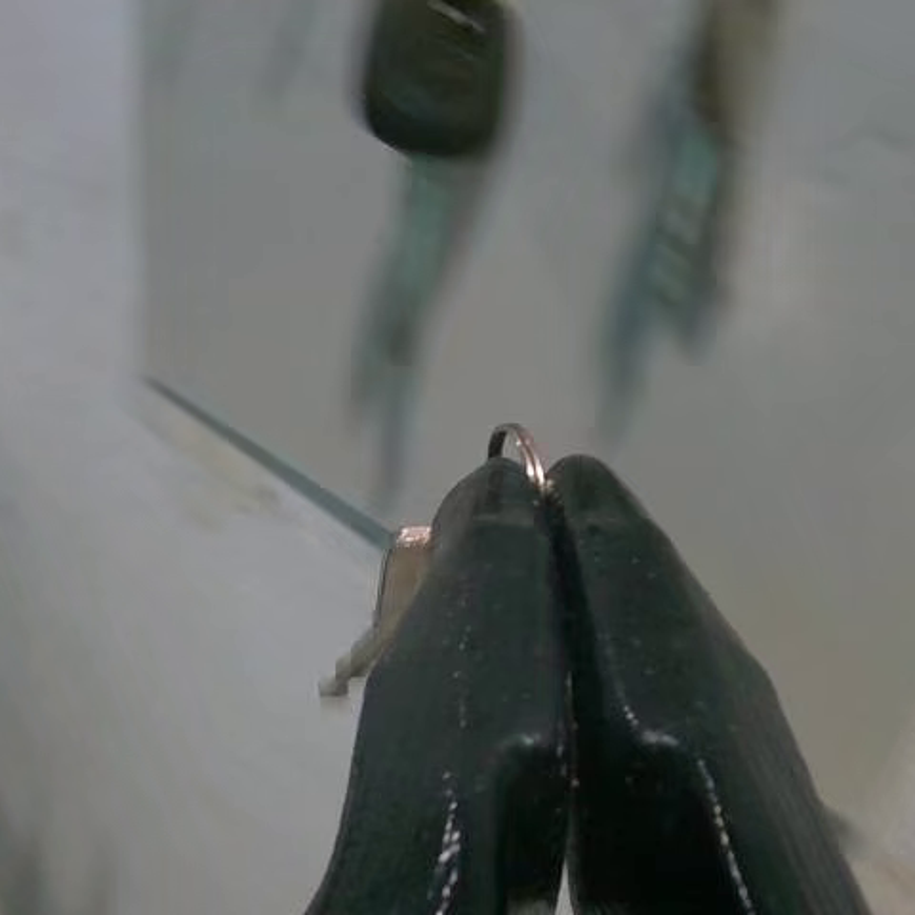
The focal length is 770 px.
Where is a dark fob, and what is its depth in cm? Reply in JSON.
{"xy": [441, 52], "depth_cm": 14.1}
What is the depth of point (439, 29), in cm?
14.0
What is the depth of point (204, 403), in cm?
26.3
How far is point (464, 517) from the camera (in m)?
0.080
